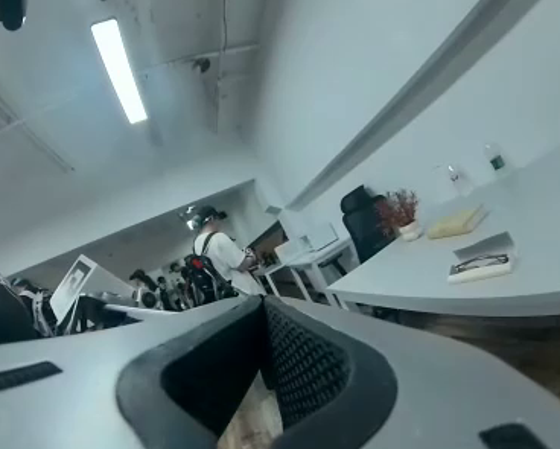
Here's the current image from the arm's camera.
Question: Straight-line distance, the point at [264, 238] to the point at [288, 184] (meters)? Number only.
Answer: 1.747

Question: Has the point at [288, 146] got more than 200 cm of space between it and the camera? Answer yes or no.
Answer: yes

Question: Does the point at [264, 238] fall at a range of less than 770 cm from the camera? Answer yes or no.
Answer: yes

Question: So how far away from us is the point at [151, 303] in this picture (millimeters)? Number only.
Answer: 227

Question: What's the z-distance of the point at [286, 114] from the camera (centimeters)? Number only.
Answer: 220.0

